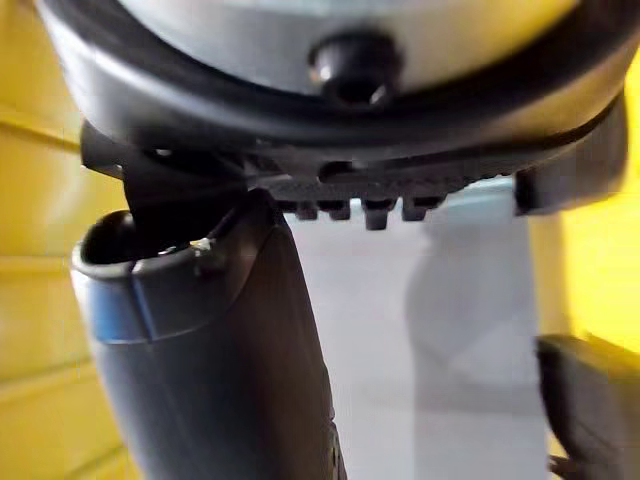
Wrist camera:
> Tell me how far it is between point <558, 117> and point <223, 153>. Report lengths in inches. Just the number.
2.8
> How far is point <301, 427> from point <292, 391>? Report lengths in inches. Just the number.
0.5
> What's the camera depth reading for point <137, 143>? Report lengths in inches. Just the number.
2.5
